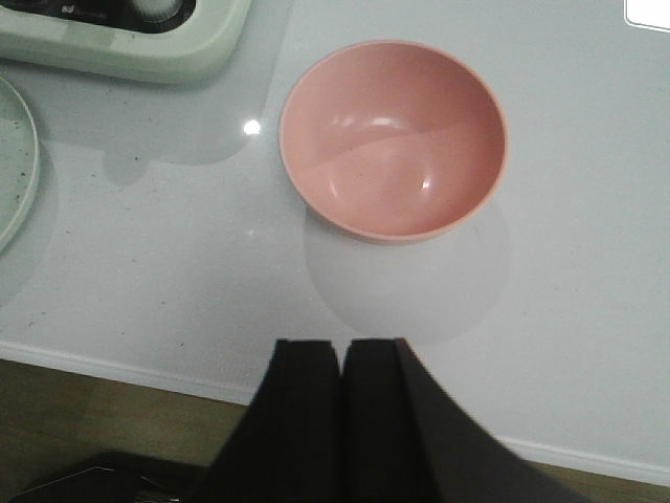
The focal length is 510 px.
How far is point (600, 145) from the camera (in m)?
0.371
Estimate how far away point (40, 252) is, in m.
0.336
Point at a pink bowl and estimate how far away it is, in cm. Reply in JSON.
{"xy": [392, 130], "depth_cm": 35.9}
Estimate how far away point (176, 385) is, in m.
0.312
